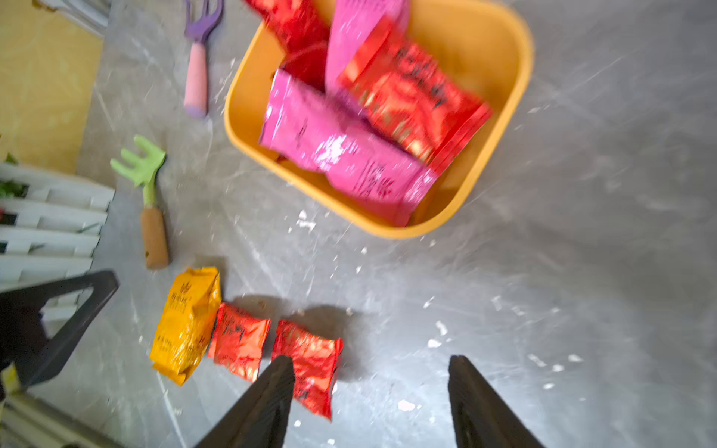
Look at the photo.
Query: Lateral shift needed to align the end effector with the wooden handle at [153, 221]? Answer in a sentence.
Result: Taken left-right from the claw, the wooden handle at [153, 221] is located 29.1 cm to the left.
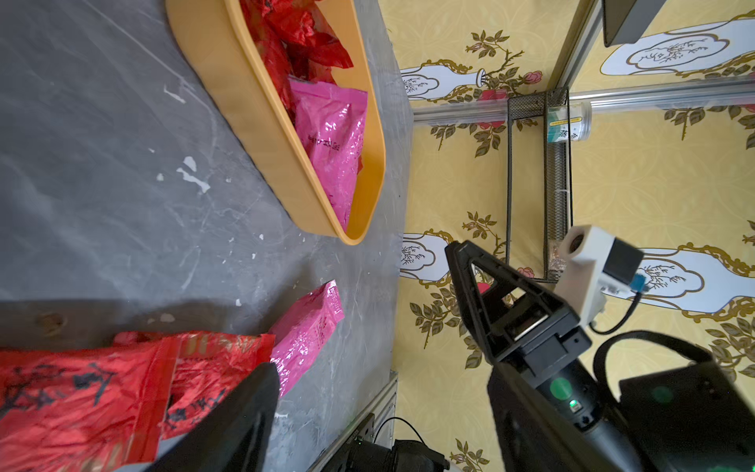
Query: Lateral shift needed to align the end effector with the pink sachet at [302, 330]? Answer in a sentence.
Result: Taken left-right from the claw, the pink sachet at [302, 330] is located 7.0 cm to the left.
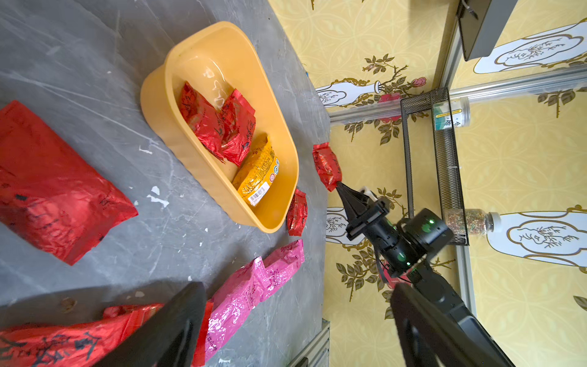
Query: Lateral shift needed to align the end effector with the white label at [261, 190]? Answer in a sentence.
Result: Taken left-right from the claw, the white label at [261, 190] is located 5.3 cm to the left.
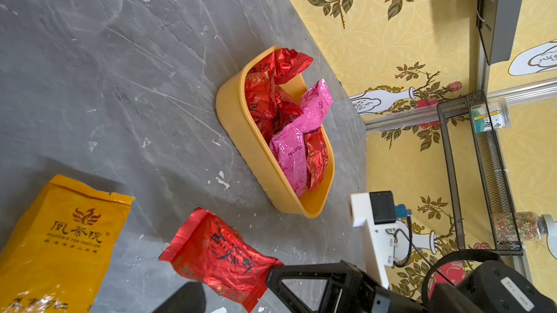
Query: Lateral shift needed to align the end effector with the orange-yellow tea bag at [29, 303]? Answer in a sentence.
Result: Taken left-right from the claw, the orange-yellow tea bag is located 16.9 cm to the left.
